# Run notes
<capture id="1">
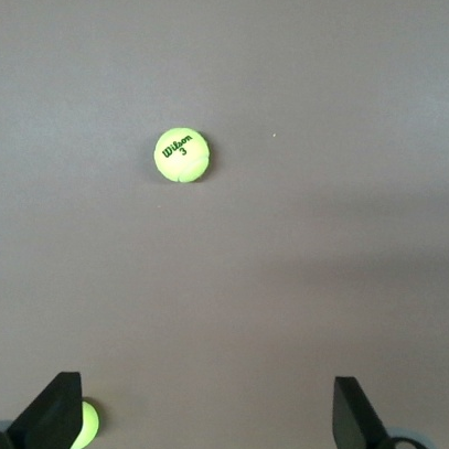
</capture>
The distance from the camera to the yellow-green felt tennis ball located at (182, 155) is 51 cm.
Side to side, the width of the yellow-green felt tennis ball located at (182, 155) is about 7 cm.
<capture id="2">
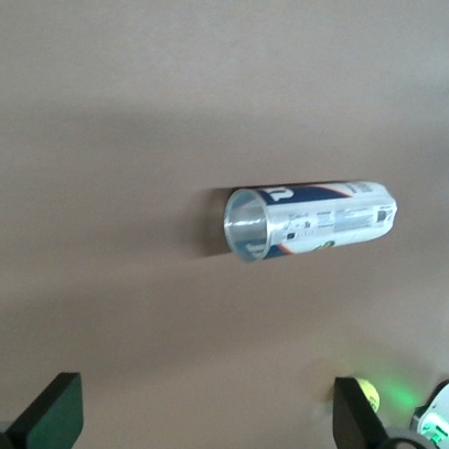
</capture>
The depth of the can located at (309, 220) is 44 cm.
